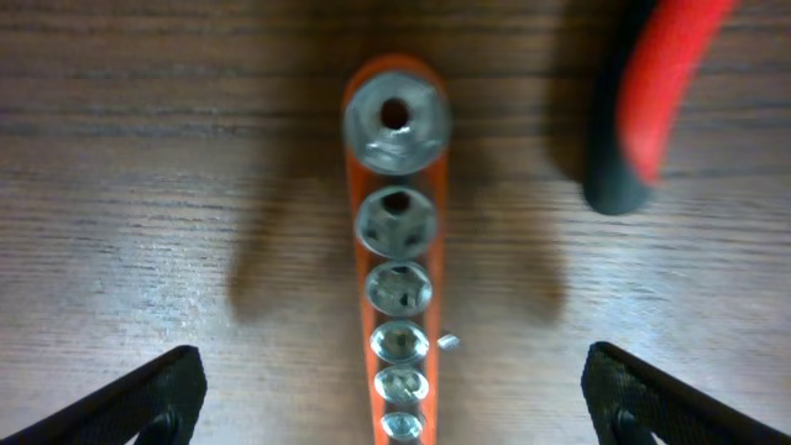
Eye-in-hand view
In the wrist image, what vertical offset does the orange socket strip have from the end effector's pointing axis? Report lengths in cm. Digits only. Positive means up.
+4.9

